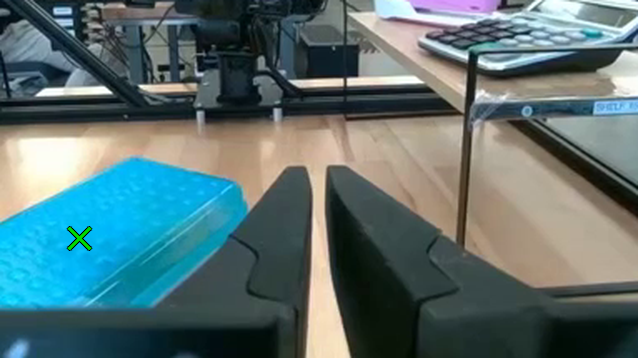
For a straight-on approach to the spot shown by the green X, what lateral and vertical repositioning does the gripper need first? Left 14.0cm, then down 15.7cm.
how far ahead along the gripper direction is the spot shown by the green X 20.9cm.
